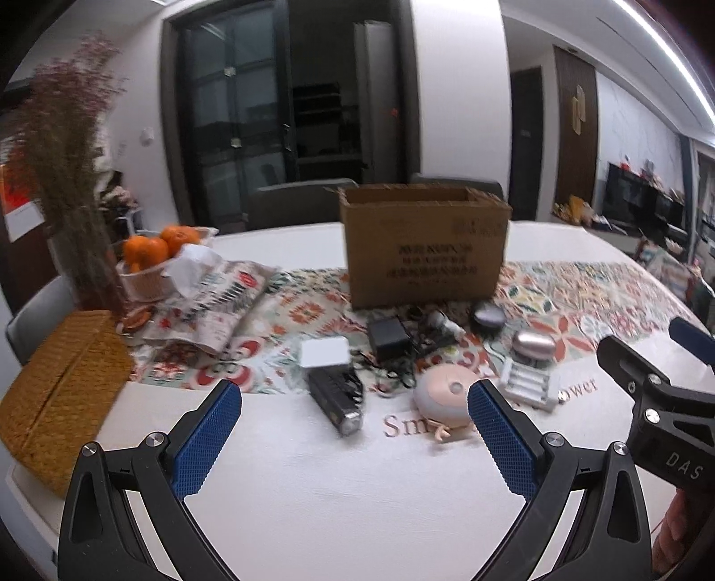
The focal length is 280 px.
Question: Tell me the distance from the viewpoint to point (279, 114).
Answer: That's 127.3 cm.

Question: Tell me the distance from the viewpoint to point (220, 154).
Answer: That's 137.7 cm.

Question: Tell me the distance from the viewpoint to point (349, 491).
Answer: That's 18.3 cm.

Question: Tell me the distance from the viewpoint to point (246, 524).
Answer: That's 15.3 cm.

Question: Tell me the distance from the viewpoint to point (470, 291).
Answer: That's 37.0 cm.

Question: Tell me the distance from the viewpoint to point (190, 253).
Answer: That's 33.3 cm.

